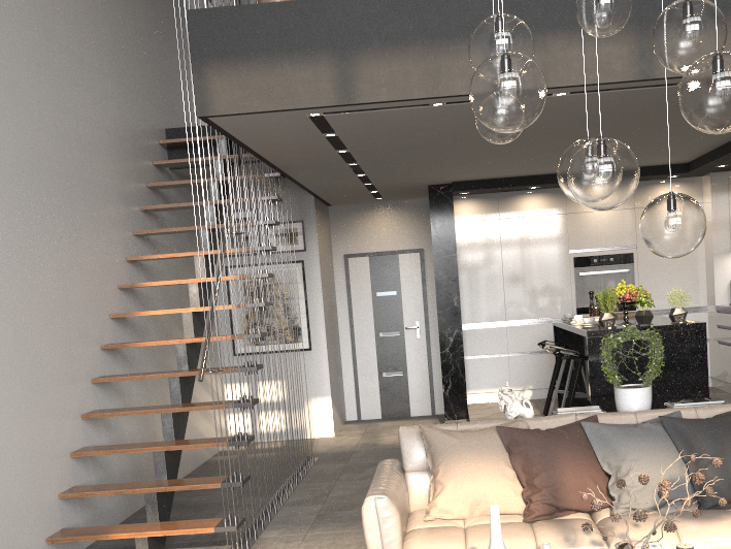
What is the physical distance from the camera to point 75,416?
20.1 feet

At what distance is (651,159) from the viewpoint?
8.85 meters

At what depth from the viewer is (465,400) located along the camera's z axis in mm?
9641

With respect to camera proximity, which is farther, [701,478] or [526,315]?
[526,315]

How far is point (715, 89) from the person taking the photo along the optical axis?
8.67 feet

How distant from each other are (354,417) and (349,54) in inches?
257

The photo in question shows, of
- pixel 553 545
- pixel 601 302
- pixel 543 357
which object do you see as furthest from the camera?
pixel 543 357

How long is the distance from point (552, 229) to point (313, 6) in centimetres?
520

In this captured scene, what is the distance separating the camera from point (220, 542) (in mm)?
5872

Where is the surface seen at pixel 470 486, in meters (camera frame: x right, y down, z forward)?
(0.53, 1.07, 4.46)

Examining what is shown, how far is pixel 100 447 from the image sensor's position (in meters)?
6.11

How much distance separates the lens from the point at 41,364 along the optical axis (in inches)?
226

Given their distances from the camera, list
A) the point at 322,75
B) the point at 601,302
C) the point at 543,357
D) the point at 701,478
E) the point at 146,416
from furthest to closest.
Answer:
the point at 543,357
the point at 146,416
the point at 601,302
the point at 322,75
the point at 701,478

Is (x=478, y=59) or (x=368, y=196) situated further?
(x=368, y=196)

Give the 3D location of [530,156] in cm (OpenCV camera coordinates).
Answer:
(146, -103, 805)

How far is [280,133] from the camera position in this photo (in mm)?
6146

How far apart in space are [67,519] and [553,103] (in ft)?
13.4

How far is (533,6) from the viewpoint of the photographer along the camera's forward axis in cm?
527

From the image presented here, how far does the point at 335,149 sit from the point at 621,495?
12.0 ft

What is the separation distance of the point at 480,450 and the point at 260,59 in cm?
258

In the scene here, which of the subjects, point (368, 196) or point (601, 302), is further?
point (368, 196)

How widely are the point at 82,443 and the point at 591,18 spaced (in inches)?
186

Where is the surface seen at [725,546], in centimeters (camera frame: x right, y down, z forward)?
(162, 122, 387)
